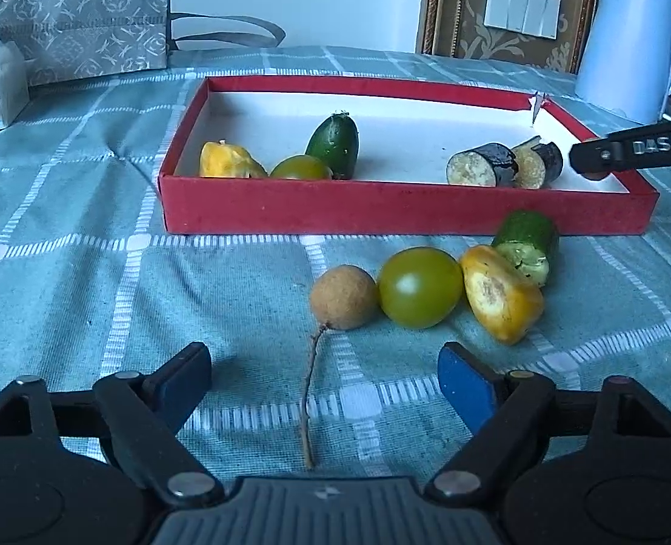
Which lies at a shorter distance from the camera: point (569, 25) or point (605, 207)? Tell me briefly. Point (605, 207) is nearer.
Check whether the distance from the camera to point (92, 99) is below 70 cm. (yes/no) Yes
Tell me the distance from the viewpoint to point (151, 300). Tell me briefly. Maybe 18.7 cm.
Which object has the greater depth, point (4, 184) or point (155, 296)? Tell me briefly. Point (4, 184) is farther.
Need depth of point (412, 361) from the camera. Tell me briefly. That's 17.2 cm.
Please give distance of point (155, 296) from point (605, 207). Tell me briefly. Estimated: 25.8 cm.
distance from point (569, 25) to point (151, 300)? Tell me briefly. roughly 94.3 cm
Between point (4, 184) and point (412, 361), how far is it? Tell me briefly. Looks like 28.7 cm.
